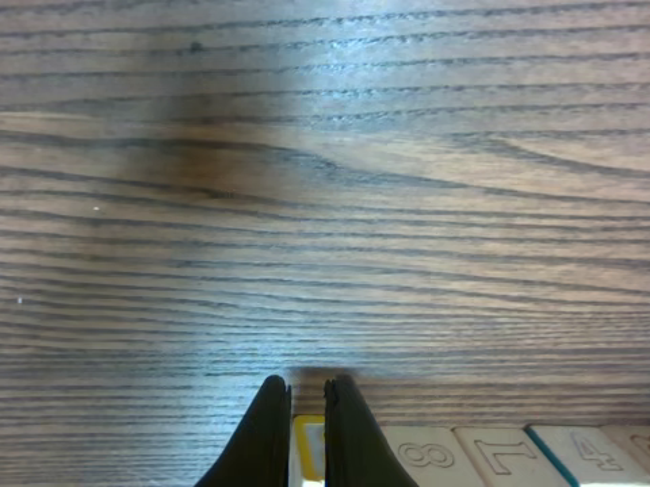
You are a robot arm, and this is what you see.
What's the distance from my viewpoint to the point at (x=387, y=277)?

14 cm or so.

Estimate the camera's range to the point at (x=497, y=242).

It's about 15 cm away.

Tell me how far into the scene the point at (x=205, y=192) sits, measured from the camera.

13 cm from the camera.

